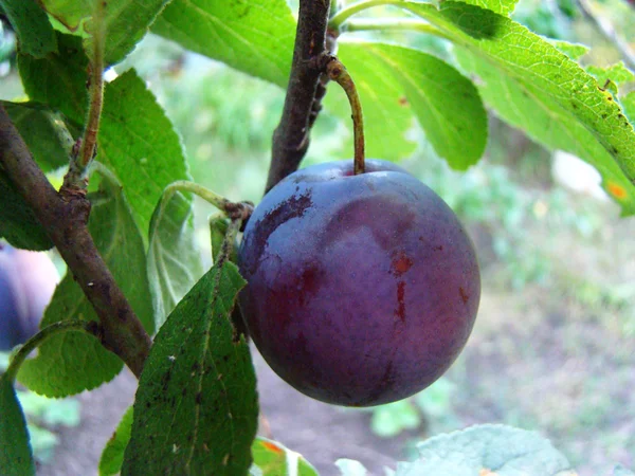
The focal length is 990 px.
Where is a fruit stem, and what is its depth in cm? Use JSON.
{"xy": [355, 108], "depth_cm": 16.7}
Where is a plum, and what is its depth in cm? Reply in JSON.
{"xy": [357, 282], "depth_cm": 15.5}
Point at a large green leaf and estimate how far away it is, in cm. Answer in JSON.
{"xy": [69, 301], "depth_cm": 19.6}
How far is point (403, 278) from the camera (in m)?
0.156
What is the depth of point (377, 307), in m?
0.155
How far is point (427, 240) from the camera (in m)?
0.159
